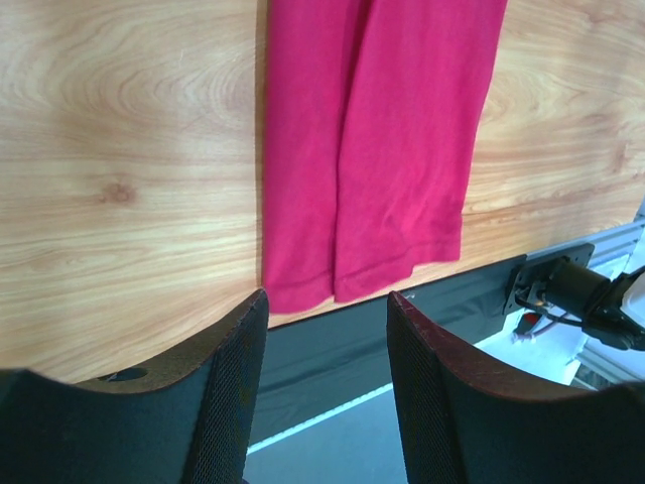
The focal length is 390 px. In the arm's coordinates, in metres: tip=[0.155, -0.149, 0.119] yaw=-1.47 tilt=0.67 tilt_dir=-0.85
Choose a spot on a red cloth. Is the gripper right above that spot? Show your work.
Red cloth: at (377, 83)
Where the gripper would land: (223, 202)
Error right in the image ≈ 0.107 m
Error up in the image ≈ 0.062 m
Image right, in the arm's axes = (cos(yaw), sin(yaw)) = (cos(-1.47), sin(-1.47)) = (0.101, -0.995)
Image up, in the arm's axes = (-sin(yaw), cos(yaw)) = (0.995, 0.101)
Move = error right × image right + error up × image up = 0.107 × (0.101, -0.995) + 0.062 × (0.995, 0.101) = (0.072, -0.100) m
New position = tip + move = (0.155, -0.149) + (0.072, -0.100) = (0.227, -0.249) m
Length of the move = √(0.072² + (-0.100)²) = 0.123 m
Lined up (within 0.02 m)? 0.123 ≥ 0.02, so no
